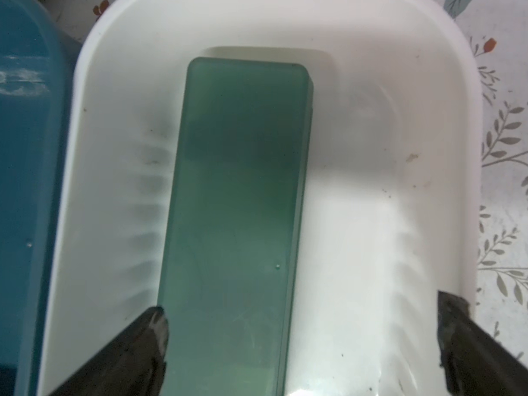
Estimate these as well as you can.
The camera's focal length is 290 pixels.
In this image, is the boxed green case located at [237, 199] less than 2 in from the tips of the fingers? no
